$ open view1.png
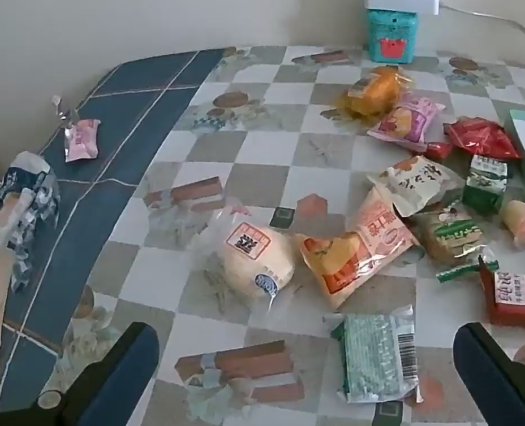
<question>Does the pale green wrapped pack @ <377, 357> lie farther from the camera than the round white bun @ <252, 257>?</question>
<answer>no</answer>
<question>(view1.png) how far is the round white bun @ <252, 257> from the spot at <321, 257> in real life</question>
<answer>approximately 2.1 in</answer>
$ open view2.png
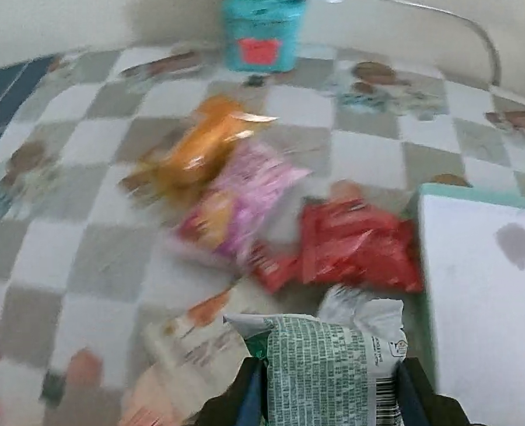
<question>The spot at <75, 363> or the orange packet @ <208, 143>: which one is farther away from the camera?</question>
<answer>the orange packet @ <208, 143></answer>
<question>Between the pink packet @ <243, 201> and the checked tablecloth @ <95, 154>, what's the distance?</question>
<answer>approximately 6.9 in</answer>
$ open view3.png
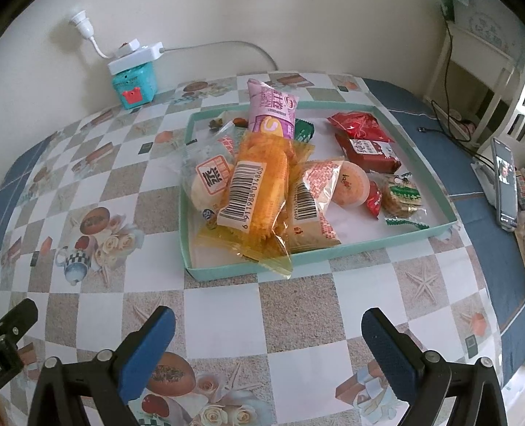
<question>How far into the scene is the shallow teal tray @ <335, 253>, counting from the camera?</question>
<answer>approximately 7.2 in</answer>
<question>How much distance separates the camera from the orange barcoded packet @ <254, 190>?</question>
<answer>approximately 5.9 in</answer>
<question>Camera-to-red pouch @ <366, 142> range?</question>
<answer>approximately 10.0 in</answer>
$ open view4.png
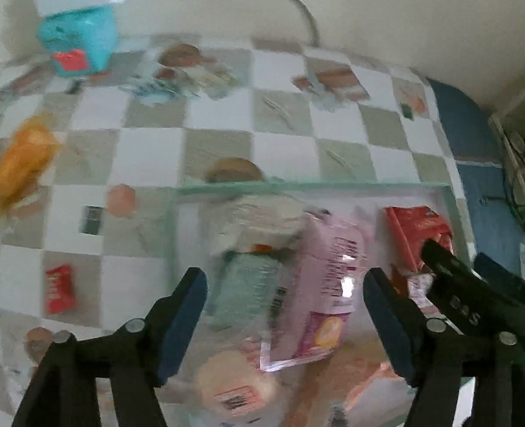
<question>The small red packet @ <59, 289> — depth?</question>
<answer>approximately 6.4 in</answer>
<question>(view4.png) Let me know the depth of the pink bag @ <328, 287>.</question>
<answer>approximately 5.8 in</answer>
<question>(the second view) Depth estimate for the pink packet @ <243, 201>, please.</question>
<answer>approximately 9.6 in</answer>
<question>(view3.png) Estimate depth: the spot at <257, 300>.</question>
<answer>approximately 6.9 in</answer>
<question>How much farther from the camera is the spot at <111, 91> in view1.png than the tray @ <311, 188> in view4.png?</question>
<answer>14.9 in</answer>
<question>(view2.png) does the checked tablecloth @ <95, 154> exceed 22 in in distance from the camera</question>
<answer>no</answer>
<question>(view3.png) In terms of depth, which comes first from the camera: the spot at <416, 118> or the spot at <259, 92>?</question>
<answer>the spot at <259, 92></answer>
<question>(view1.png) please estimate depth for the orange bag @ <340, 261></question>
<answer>approximately 10.1 in</answer>
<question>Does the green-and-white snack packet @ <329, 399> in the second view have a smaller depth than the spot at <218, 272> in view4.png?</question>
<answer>yes</answer>
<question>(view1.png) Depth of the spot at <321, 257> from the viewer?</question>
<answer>approximately 10.3 in</answer>
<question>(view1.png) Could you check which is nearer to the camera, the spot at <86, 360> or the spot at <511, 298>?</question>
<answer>the spot at <511, 298></answer>
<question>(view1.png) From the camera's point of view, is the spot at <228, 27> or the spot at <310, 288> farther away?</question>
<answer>the spot at <228, 27></answer>
